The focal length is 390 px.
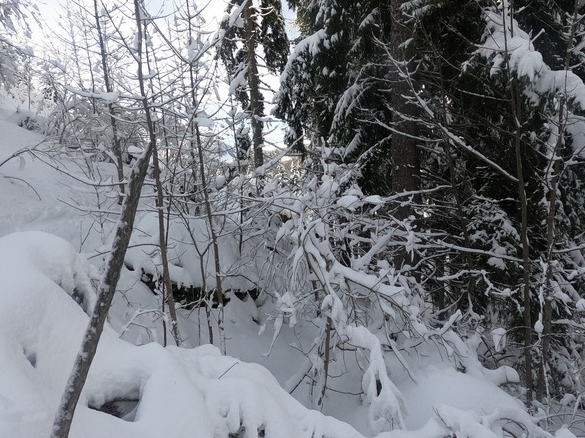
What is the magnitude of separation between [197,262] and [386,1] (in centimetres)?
496

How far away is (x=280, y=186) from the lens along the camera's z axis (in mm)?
5133

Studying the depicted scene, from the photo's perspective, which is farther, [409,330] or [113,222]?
[113,222]

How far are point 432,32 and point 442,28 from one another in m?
0.14

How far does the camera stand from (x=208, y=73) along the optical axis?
3620 mm

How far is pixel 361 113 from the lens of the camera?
583 cm

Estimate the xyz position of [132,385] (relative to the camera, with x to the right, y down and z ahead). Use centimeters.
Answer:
(-78, 80, 190)

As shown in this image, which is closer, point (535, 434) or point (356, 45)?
point (535, 434)

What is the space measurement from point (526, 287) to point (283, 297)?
88.1 inches

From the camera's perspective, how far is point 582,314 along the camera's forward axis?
443 cm

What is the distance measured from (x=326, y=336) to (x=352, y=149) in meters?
3.13

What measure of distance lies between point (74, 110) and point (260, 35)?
16.1 feet

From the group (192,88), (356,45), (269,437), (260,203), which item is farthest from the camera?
(356,45)

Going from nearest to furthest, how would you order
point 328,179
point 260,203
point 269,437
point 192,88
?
point 269,437 → point 192,88 → point 328,179 → point 260,203

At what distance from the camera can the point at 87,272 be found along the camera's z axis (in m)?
2.73

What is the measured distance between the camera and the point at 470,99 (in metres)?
4.84

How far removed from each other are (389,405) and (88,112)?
7.40 m

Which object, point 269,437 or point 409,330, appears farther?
point 409,330

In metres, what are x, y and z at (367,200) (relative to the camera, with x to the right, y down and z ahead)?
(0.59, -0.15, 3.08)

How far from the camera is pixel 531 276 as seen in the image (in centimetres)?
434

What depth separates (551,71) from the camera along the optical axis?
10.6 feet

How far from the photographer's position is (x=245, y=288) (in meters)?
6.63

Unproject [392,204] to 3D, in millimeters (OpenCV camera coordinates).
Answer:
(1357, -204, 5321)
